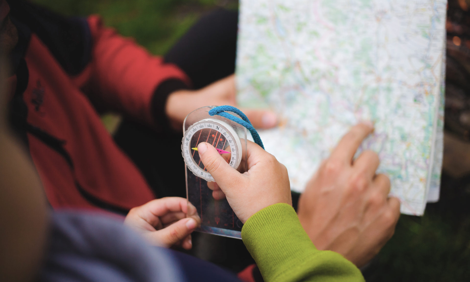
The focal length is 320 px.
For this image, determine the depth of the blue braided lanyard at pixel (x=237, y=120). In centimetres, please.
Answer: 28.4
Jaw opening for the compass dial at pixel (x=213, y=138) in centimetres?
Answer: 5.5
I want to know how far the compass dial at pixel (x=213, y=138) is from the camera. In centimetres, please.
Answer: 28.1
